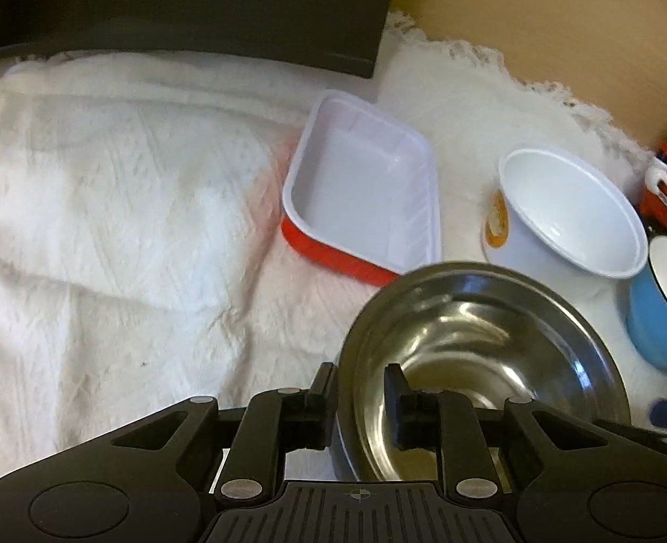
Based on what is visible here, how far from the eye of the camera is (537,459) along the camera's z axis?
0.064 meters

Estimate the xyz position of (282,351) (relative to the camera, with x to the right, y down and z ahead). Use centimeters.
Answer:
(-3.1, 4.9, 24.0)

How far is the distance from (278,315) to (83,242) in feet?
0.509

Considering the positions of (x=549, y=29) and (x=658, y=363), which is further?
(x=549, y=29)

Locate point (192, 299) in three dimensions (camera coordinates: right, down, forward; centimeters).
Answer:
(-8.8, 1.7, 23.8)

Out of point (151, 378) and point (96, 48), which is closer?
point (151, 378)

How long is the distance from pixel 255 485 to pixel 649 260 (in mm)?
330

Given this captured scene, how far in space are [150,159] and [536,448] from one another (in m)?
0.309

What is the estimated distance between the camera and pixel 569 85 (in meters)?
0.380

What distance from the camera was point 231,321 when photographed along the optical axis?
0.757 ft

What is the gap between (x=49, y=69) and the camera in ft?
1.082

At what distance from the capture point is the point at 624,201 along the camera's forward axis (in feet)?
0.912

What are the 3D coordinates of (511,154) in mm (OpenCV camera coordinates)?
(142, -95, 290)

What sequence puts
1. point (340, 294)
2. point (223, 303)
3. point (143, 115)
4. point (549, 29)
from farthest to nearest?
point (549, 29), point (143, 115), point (340, 294), point (223, 303)

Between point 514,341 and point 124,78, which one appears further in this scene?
point 124,78

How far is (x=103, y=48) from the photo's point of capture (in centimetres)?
33.1

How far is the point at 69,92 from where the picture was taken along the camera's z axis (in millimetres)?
314

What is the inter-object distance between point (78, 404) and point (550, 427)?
0.237m

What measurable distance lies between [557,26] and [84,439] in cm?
56.2

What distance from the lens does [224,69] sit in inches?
13.48

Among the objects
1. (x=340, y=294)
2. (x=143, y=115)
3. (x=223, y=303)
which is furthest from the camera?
(x=143, y=115)

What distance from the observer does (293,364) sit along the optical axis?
9.32 inches

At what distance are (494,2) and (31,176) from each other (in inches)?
19.39
